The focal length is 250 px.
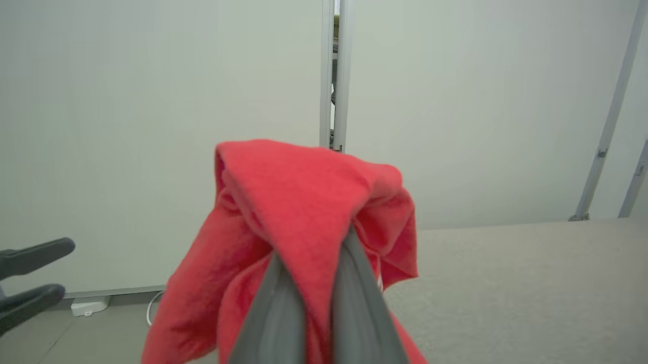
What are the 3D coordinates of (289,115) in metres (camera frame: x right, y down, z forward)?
(-0.085, -0.180, 0.673)

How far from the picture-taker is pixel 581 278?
1.198 feet

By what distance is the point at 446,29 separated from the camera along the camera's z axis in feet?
2.200

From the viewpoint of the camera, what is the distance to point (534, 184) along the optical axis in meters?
0.915

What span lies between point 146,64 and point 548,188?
4.551ft

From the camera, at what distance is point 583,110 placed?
0.847m

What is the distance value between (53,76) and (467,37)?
3.468 ft

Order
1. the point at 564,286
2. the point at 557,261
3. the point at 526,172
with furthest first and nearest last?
the point at 526,172
the point at 557,261
the point at 564,286

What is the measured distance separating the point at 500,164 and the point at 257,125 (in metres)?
0.833

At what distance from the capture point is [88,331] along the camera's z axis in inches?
26.25

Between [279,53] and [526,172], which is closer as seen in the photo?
[279,53]

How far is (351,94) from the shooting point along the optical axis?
2.242ft

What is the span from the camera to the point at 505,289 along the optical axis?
0.351m

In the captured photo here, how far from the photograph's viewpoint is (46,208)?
2.021ft

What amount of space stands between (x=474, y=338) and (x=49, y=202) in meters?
0.956

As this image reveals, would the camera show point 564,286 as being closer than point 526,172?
Yes

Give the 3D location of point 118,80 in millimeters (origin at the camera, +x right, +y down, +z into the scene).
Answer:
(-477, -239, 567)

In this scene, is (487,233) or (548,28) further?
(548,28)

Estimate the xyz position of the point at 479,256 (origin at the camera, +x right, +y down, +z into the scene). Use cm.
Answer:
(28.2, 13.4, 43.2)

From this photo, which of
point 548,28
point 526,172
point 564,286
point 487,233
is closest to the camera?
point 564,286

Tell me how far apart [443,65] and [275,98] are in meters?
0.492

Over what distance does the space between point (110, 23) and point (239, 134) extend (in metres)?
0.370

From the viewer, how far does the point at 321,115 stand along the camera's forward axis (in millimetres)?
689
